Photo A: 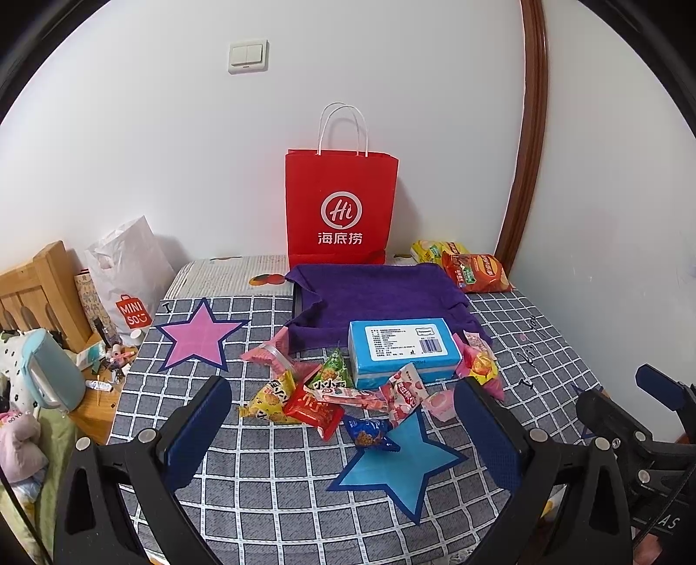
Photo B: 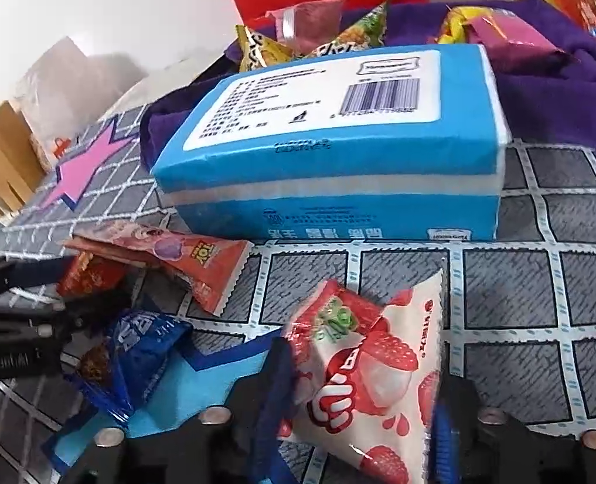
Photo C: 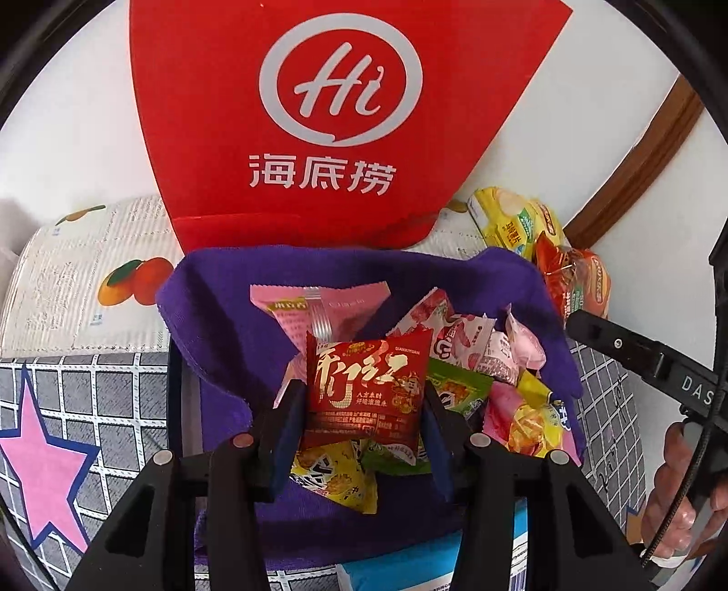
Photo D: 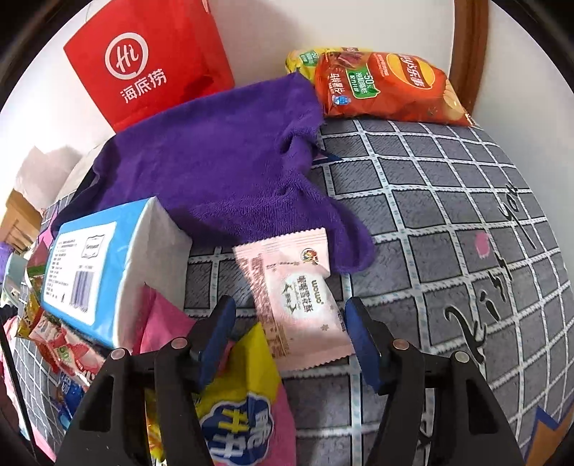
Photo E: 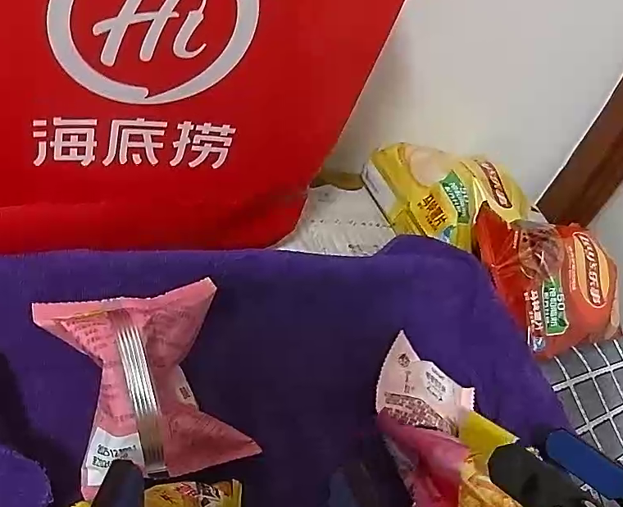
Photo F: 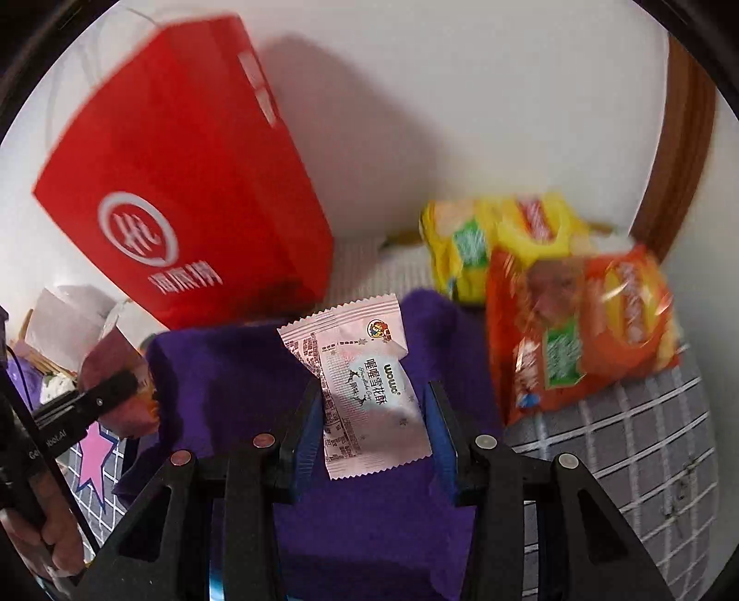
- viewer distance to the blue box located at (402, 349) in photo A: 36.3 cm
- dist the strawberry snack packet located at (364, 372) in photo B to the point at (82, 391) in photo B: 12.5 cm
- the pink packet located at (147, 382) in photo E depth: 17.6 cm
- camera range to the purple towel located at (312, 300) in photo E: 29.2 cm
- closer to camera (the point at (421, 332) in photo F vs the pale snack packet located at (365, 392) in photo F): the pale snack packet located at (365, 392) in photo F
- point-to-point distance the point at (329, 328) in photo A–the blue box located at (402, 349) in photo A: 12.0 cm
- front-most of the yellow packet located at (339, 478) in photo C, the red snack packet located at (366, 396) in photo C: the red snack packet
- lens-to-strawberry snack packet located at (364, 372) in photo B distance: 9.8 cm
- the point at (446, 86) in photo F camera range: 18.9 cm
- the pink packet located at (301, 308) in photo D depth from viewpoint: 10.7 cm
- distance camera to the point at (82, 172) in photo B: 36.6 cm
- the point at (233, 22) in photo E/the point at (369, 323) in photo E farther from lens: the point at (369, 323) in photo E
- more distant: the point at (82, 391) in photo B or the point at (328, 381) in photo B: the point at (82, 391) in photo B
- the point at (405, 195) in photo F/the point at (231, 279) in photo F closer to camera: the point at (231, 279) in photo F
